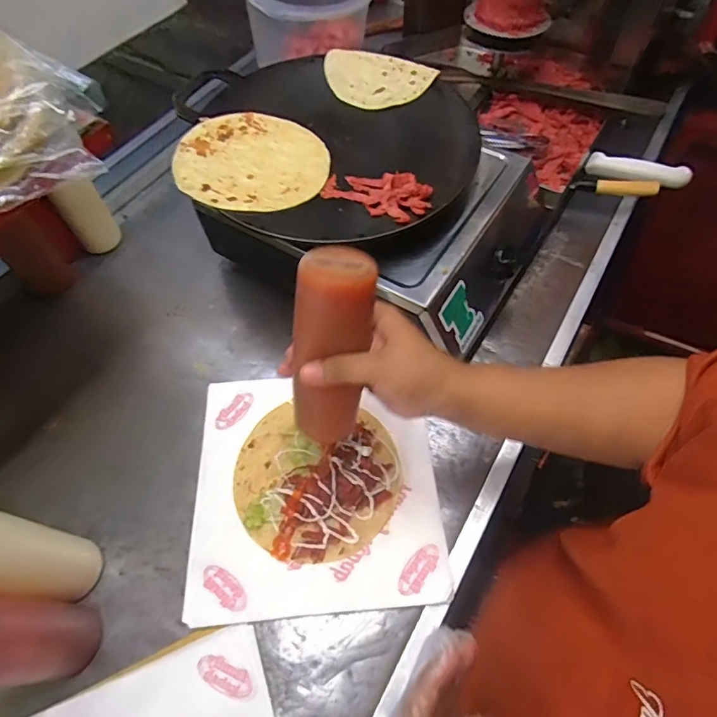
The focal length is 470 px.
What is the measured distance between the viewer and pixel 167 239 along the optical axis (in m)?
0.755

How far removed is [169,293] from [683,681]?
76.2 centimetres

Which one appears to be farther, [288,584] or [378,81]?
[378,81]

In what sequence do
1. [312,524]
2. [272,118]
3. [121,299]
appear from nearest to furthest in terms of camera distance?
1. [312,524]
2. [272,118]
3. [121,299]

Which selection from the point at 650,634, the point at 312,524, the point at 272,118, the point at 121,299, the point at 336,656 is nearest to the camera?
the point at 650,634

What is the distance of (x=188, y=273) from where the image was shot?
0.780 m

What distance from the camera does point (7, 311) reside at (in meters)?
0.641

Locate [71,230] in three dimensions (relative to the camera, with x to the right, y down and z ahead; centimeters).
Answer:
(-40.6, -18.1, 66.3)

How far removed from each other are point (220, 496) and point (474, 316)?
1.136 ft

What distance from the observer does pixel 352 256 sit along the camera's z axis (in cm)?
35.7

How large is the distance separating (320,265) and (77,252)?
0.517 m

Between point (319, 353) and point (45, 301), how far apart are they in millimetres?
509

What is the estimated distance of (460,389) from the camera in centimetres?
39.0

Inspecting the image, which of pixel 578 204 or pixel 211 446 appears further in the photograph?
pixel 578 204

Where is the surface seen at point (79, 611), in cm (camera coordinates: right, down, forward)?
(-26.1, 23.7, 44.0)

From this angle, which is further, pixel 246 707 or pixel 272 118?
pixel 272 118

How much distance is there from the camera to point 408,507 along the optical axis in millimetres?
492

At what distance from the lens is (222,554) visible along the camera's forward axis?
0.468 m

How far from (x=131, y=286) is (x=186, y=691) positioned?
55.8cm

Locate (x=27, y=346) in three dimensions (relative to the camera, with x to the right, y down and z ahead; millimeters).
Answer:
(-470, -17, 666)

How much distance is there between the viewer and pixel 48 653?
1.271 ft

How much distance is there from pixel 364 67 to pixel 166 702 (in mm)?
740

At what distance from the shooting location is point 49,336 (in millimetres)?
680
